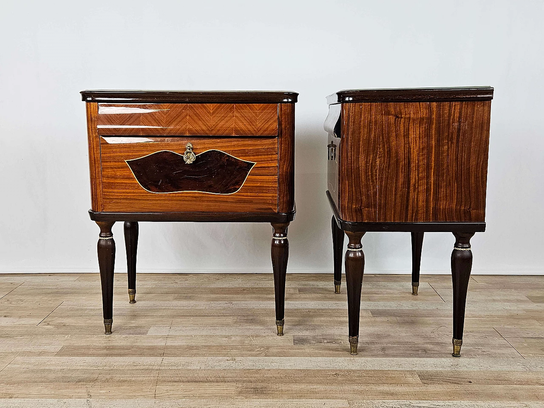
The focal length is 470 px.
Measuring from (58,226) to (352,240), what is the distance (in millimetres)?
1529

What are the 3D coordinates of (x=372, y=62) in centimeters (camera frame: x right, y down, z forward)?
(45, -63, 212)

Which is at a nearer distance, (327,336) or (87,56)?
(327,336)

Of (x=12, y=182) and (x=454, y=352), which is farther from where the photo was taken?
(x=12, y=182)

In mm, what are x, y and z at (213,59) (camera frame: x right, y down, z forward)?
(-261, -648, 2129)

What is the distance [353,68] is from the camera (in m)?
2.13

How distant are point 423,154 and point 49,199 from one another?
5.71 feet

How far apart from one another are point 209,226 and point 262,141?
3.02ft

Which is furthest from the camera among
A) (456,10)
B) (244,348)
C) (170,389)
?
(456,10)

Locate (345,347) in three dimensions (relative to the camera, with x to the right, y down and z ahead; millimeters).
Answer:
(226, 440, 1455)

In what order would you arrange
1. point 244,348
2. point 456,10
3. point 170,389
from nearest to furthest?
point 170,389, point 244,348, point 456,10

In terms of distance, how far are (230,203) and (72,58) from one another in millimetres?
1232

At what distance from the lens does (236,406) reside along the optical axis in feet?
3.75

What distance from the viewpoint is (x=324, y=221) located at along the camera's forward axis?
223 centimetres

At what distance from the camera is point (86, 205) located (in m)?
2.23

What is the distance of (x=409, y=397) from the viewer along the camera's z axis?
1183 mm

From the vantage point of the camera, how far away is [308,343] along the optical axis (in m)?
1.48

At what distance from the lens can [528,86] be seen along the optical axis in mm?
2123

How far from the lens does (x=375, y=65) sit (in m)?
2.12

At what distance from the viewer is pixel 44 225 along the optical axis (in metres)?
2.25

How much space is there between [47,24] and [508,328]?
7.35 feet

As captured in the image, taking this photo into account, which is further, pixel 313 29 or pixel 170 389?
pixel 313 29

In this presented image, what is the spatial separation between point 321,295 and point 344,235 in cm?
31
